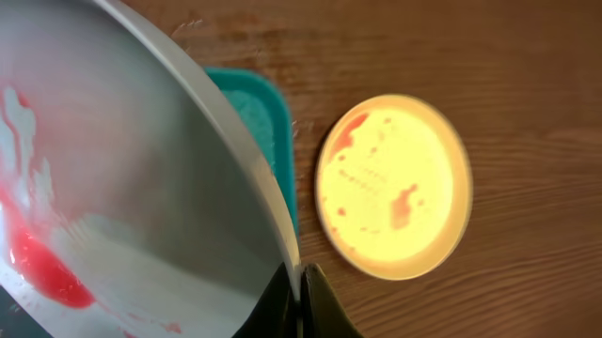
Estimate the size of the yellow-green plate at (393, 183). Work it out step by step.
True size ≈ 19.4 cm
Opposite edges: (393, 94), (393, 280)
Size in the image = 280 - 94 = 186 px
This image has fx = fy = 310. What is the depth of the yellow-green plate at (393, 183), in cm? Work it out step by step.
Distance from the camera = focal length * true size / size in the image = 310 * 19.4 / 186 = 32.3 cm
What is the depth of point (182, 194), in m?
0.11
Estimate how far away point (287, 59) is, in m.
0.30
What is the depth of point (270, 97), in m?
0.28
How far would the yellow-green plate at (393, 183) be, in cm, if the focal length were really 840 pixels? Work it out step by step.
Distance from the camera = focal length * true size / size in the image = 840 * 19.4 / 186 = 87.6 cm
